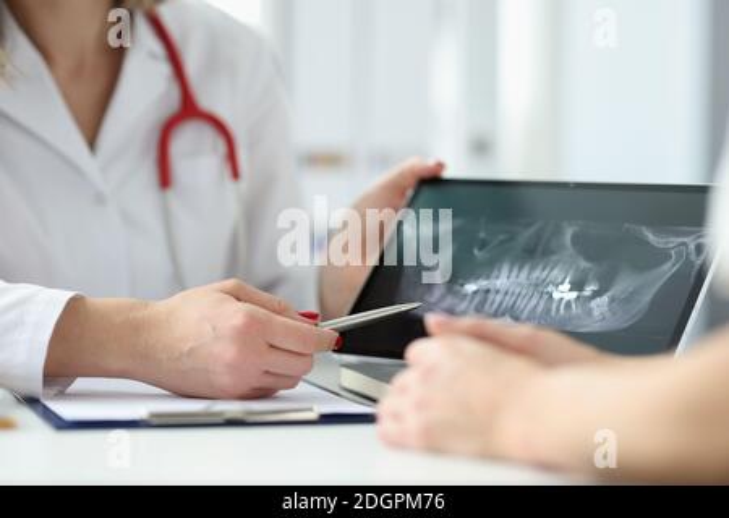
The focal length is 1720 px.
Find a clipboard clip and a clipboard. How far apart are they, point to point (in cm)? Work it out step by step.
Clipboard clip: at (234, 416), depth: about 112.8 cm
Clipboard: at (214, 415), depth: about 113.0 cm
Gap in the image plane: about 1.3 cm
Depth gap = 113.0 - 112.8 = 0.2 cm
Total distance = sqrt(gap in the image plane^2 + depth gap^2) = sqrt(1.3^2 + 0.2^2) = 1.3 cm
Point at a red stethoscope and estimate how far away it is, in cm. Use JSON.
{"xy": [164, 148], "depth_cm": 167.1}
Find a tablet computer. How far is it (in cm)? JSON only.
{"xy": [546, 261], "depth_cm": 127.9}
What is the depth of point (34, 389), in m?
1.252
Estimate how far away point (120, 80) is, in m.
1.672
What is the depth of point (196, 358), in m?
1.216
